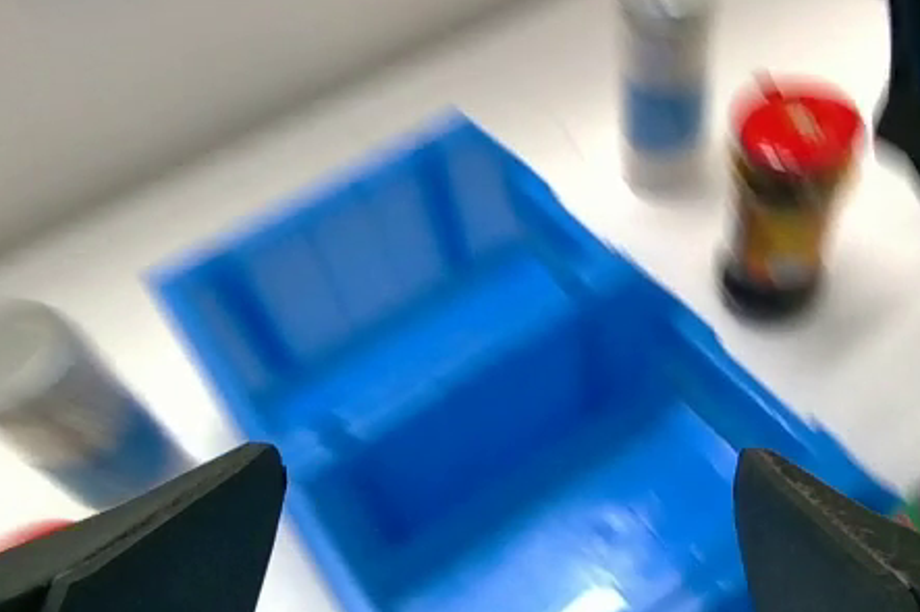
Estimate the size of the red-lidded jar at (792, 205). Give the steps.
Physical size ≈ 13.3 cm
Edge pixels: (785, 311), (801, 82)
Apparent size = √((801 - 785)² + (311 - 82)²) = 230 px
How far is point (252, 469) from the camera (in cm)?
13.8
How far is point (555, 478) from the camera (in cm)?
46.7
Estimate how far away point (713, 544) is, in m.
0.436
